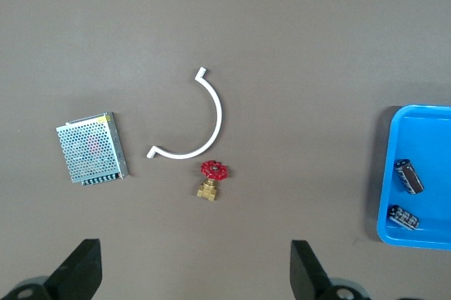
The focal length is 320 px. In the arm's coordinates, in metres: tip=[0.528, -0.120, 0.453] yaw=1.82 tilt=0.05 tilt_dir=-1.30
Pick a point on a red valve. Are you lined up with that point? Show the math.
Red valve: at (211, 169)
Going straight down, the gripper lands at: (223, 147)
Gap right in the picture ~ -0.021 m
Gap up in the picture ~ -0.037 m
Picture right, in the arm's axes = (cos(yaw), sin(yaw)) = (cos(1.82), sin(1.82)) = (-0.247, 0.969)
Picture up, in the arm's axes = (-sin(yaw), cos(yaw)) = (-0.969, -0.247)
Move = gap right * picture right + gap up * picture up = -0.021 * (-0.247, 0.969) + (-0.037) * (-0.969, -0.247) = (0.041, -0.011) m
Goal = tip + move = (0.528, -0.120) + (0.041, -0.011) = (0.569, -0.131) m
Distance to move = sqrt(0.041**2 + (-0.011)**2) = 0.042 m
Lined up (within 0.02 m)? 0.042 >= 0.02, so no
